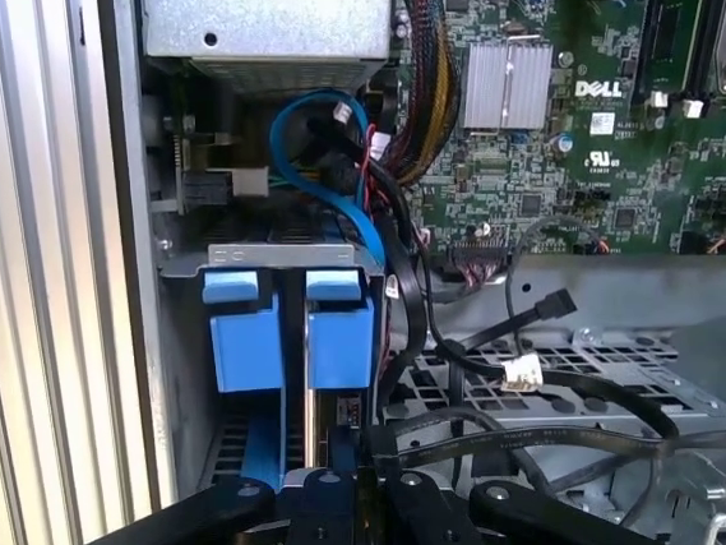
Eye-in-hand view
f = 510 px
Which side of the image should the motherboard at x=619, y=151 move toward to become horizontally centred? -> left
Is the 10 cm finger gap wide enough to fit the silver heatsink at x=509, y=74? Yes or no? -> yes
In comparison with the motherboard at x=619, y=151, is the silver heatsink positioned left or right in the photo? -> left
